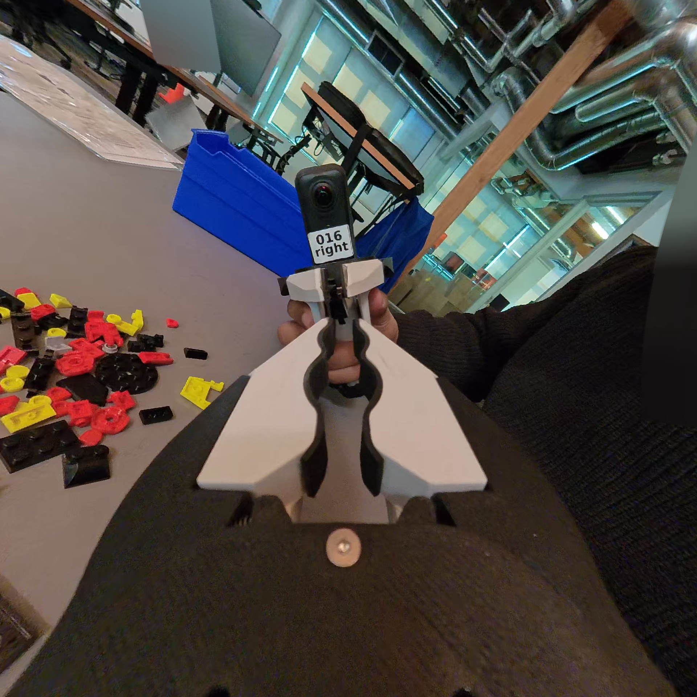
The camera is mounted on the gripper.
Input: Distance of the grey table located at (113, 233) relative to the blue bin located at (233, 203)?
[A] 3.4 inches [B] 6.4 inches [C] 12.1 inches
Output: [B] 6.4 inches
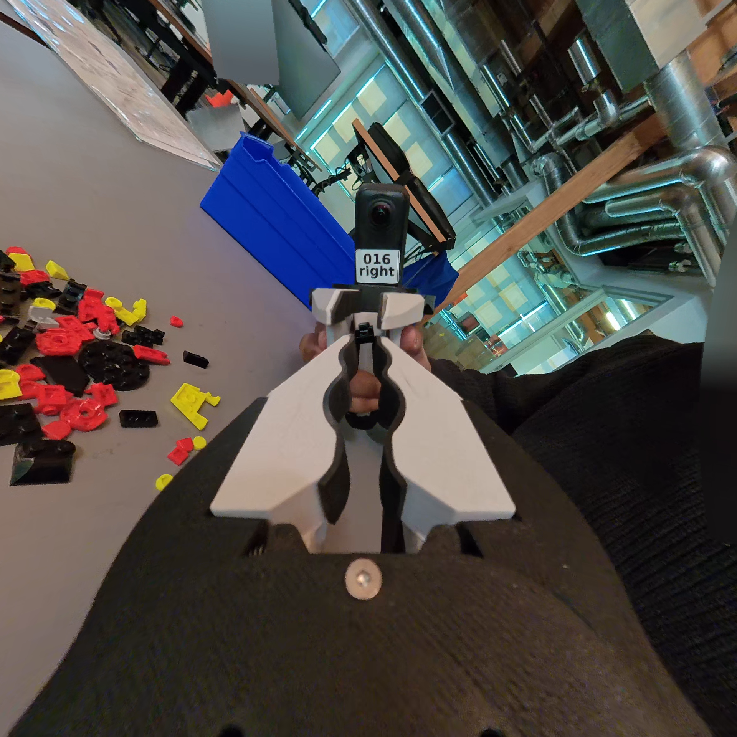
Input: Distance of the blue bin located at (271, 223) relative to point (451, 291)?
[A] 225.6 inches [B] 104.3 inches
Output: [B] 104.3 inches
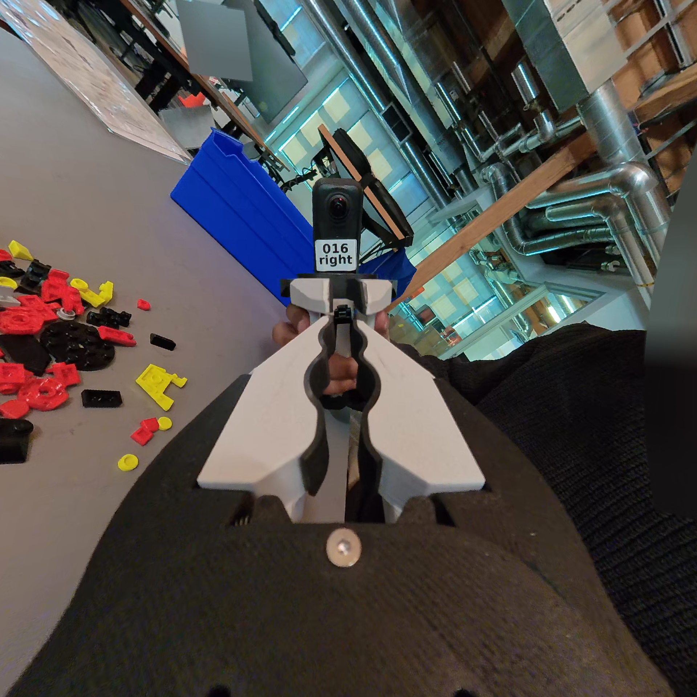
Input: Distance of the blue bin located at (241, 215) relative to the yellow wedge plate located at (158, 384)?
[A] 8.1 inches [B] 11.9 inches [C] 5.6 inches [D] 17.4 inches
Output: [B] 11.9 inches
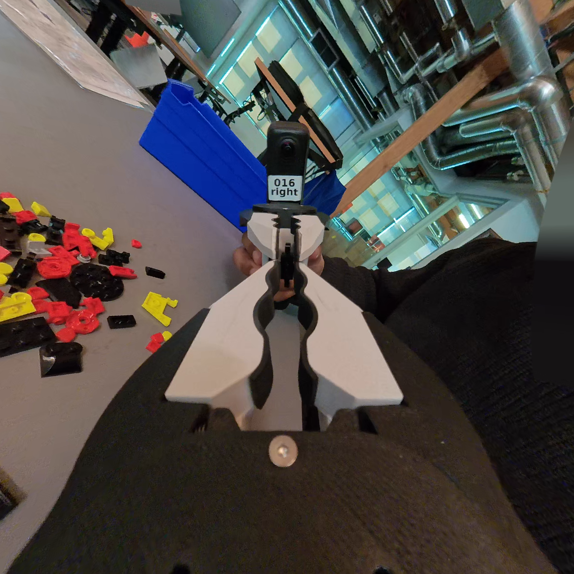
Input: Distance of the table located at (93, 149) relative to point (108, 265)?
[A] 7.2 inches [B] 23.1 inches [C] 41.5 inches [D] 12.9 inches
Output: [A] 7.2 inches
